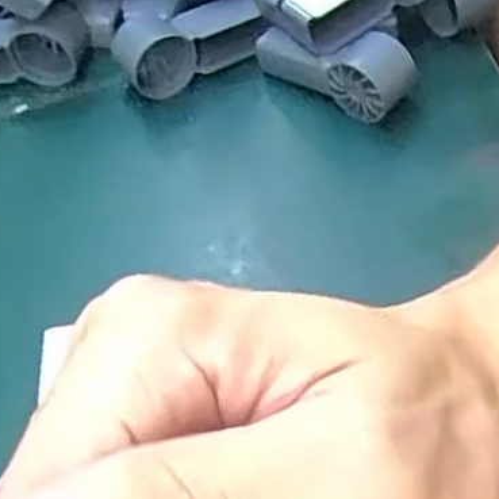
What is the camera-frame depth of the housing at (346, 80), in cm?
51.1
